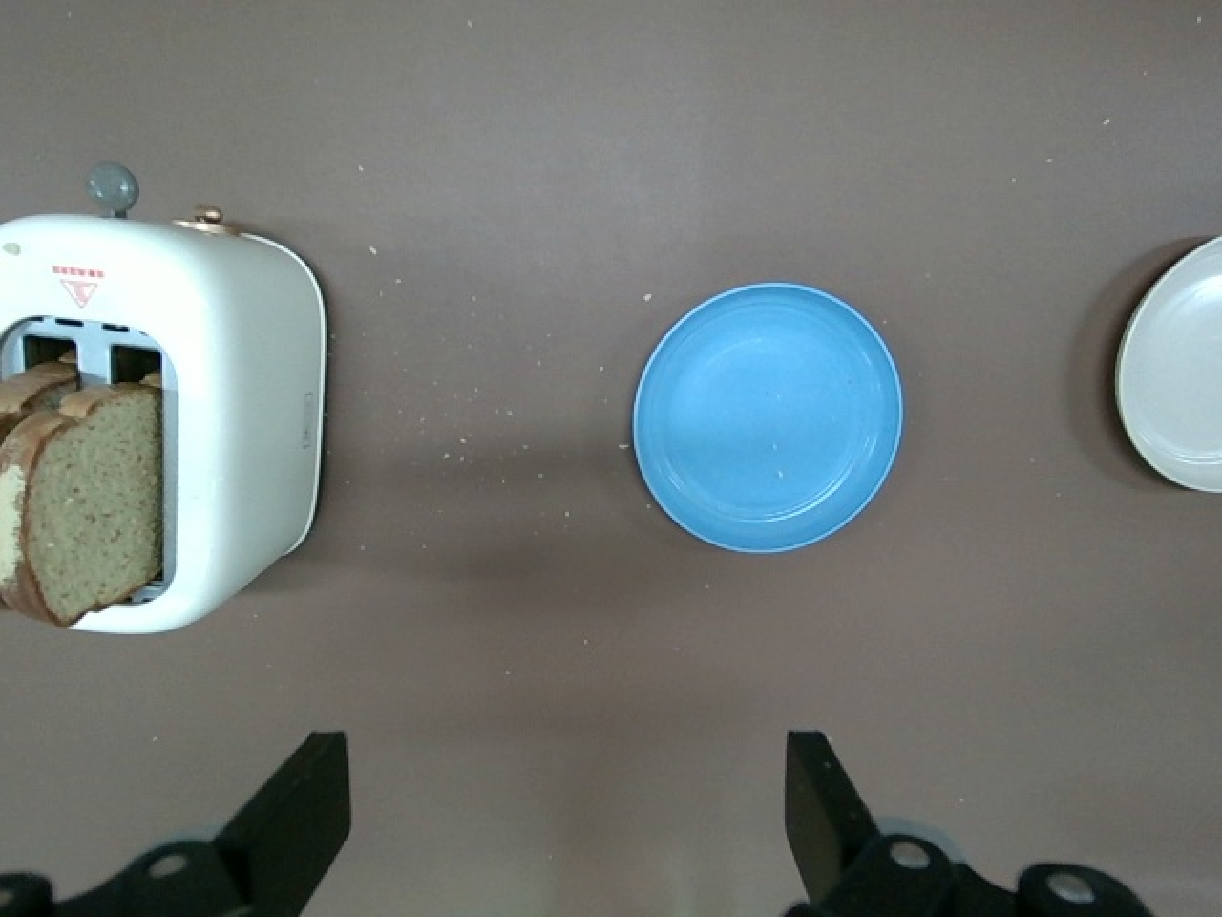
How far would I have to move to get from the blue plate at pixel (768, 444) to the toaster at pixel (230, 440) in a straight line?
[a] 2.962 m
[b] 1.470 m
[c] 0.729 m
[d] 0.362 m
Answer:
d
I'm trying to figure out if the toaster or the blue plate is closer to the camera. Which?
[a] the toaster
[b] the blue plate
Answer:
a
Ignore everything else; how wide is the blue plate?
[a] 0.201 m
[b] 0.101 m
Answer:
a
